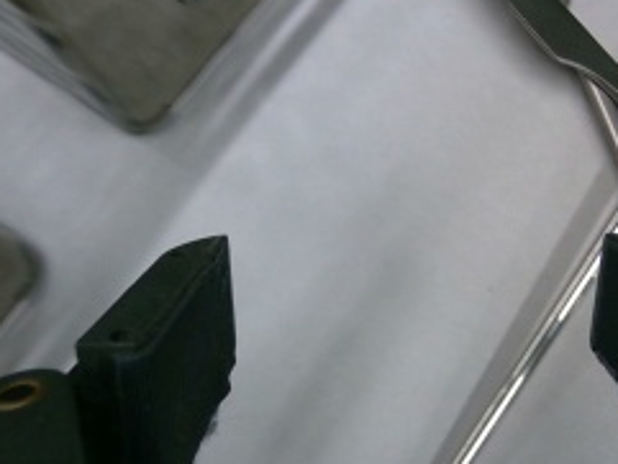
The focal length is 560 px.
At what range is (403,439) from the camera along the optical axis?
0.16m

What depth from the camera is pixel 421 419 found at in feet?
0.53

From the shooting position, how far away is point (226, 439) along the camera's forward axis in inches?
6.51

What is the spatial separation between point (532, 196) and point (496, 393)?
65 millimetres

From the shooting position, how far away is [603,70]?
7.03 inches

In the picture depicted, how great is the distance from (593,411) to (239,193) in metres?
0.13

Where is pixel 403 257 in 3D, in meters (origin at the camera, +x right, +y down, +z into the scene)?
(0.031, 0.008, 0.175)

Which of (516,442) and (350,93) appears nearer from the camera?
(516,442)

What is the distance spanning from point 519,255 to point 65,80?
15.1cm

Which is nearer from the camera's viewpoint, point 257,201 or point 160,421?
point 160,421

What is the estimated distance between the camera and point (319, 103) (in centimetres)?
19.1

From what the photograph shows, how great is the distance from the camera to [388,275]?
0.572 feet

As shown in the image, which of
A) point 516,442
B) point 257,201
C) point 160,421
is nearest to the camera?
point 160,421

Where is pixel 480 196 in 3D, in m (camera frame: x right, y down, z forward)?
(0.057, -0.012, 0.179)

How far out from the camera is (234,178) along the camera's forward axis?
0.19m

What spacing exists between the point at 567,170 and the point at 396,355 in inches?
3.33

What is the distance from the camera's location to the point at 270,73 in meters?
0.20

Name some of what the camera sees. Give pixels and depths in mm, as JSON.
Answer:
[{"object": "knife", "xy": [544, 11], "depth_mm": 185}]
